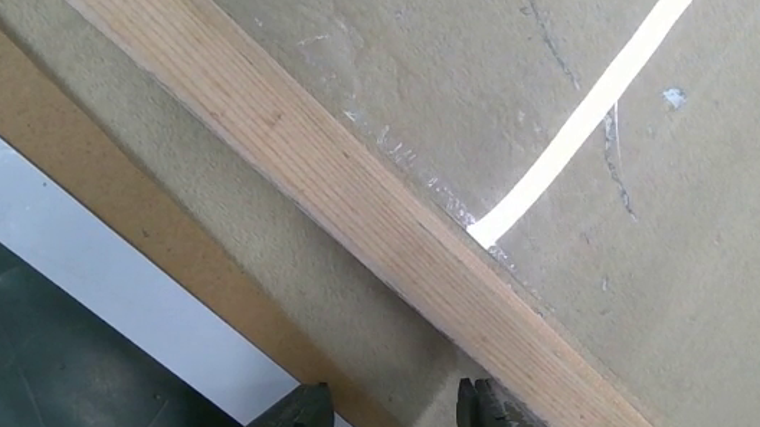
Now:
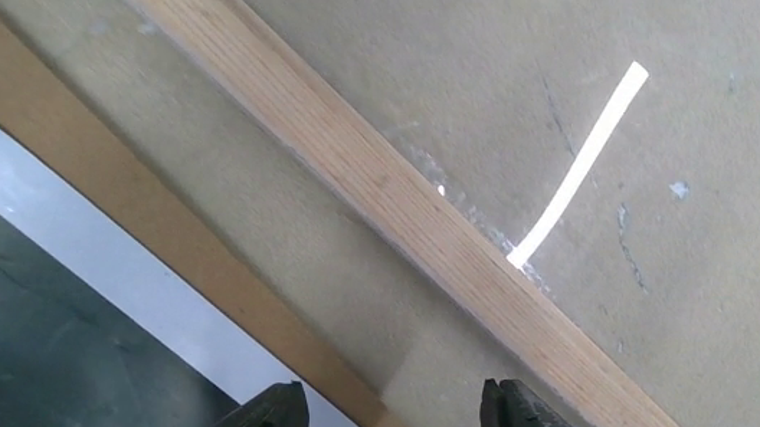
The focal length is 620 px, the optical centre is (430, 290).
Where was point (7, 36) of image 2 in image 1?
out of view
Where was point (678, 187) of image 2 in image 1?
[673, 95]
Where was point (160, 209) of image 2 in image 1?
[28, 93]
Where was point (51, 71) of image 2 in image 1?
out of view
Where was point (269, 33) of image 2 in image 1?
out of view
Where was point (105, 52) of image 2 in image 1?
out of view
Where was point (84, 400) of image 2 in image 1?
out of view
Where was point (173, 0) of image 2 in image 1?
out of view
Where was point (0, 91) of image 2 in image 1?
out of view
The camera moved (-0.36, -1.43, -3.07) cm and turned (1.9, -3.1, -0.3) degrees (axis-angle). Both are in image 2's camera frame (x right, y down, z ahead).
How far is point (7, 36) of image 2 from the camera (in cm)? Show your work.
Same point in image 1: out of view, so can't triangulate
Estimated depth ≈ 14.1 cm
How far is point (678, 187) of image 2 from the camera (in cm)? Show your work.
Same point in image 1: (673, 95)
Lens distortion: small
Corrected for the turn = (673, 95) rotated by (-1.9, 3.1, 0.3) degrees = (711, 115)
Parallax in y = 115 − 187 = -72 px
Pixels from centre = 115 − 290 = -175 px
Depth = (focal length × move down − pixels from centre × move ahead) / parallax = (620 × (-1.43) − (-175) × (-3.07)) / (-72) = (-886.6 − 537.25) / (-72) = -1423.85 / (-72) = 19.8 cm
